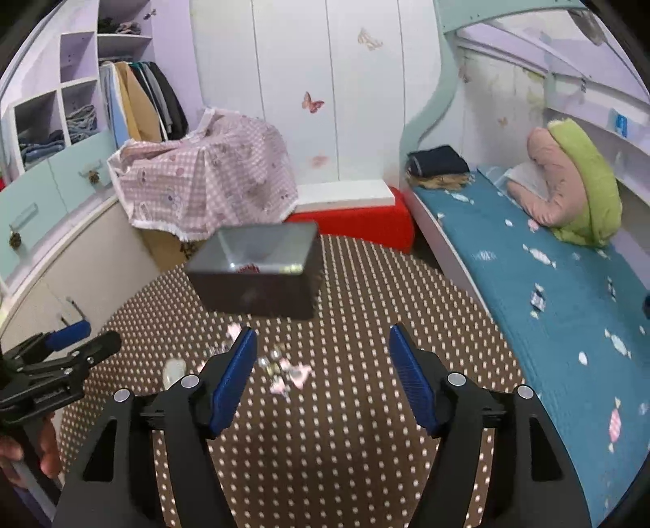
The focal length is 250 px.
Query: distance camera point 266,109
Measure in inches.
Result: Point 266,109 is at a depth of 46.9 inches.
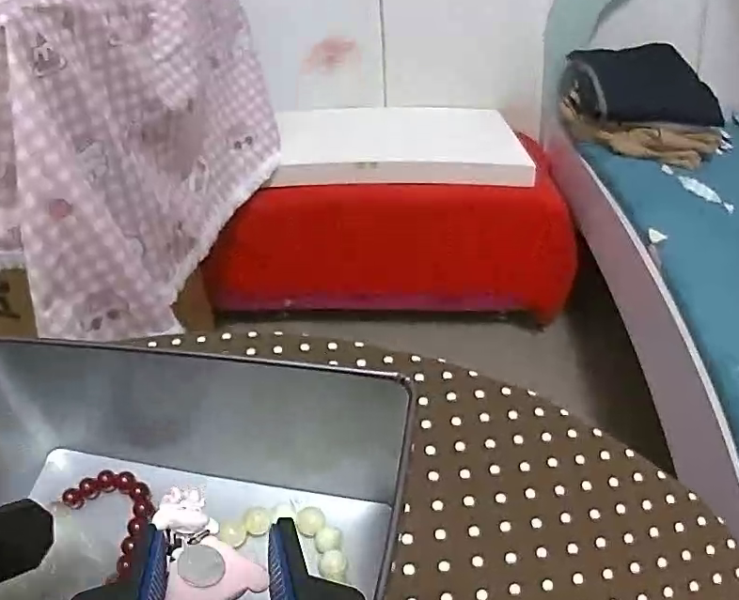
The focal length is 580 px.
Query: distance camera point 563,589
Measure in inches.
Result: Point 563,589 is at a depth of 6.7 inches.
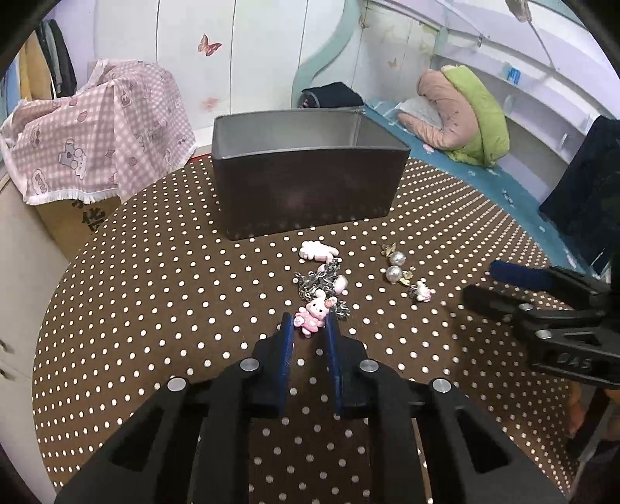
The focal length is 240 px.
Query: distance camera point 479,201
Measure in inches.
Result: Point 479,201 is at a depth of 10.2 inches.
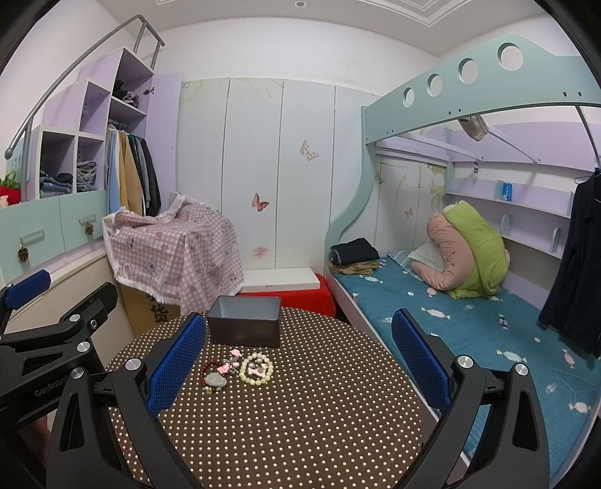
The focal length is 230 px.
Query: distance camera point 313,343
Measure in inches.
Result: Point 313,343 is at a depth of 17.9 inches.
